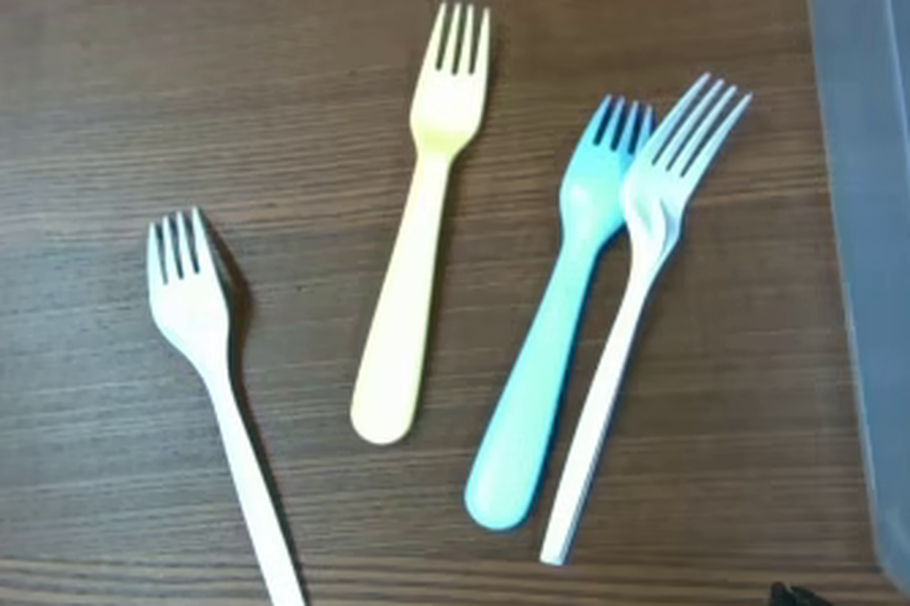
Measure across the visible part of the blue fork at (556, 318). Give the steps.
Real span ≈ 15.8 cm
Opposite edges: (490, 528), (625, 101)
Span in pixels = sqrt((625 - 490)^2 + (528 - 101)^2) = 448 px
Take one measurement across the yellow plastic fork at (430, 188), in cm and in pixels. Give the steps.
Real span ≈ 16.6 cm
Opposite edges: (380, 441), (468, 4)
Span in pixels = sqrt((468 - 380)^2 + (441 - 4)^2) = 446 px
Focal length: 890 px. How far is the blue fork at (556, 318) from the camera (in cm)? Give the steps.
Depth = focal length * real span / span in pixels = 890 * 15.8 / 448 = 31.4 cm
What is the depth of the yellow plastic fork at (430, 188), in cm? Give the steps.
Depth = focal length * real span / span in pixels = 890 * 16.6 / 446 = 33.1 cm
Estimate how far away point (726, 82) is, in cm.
31.2
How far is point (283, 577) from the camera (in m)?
0.313
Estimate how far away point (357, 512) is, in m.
0.315
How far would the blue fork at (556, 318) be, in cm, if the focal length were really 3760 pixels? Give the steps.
Depth = focal length * real span / span in pixels = 3760 * 15.8 / 448 = 132.6 cm
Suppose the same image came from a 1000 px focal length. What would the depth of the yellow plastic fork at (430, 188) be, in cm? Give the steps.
Depth = focal length * real span / span in pixels = 1000 * 16.6 / 446 = 37.2 cm
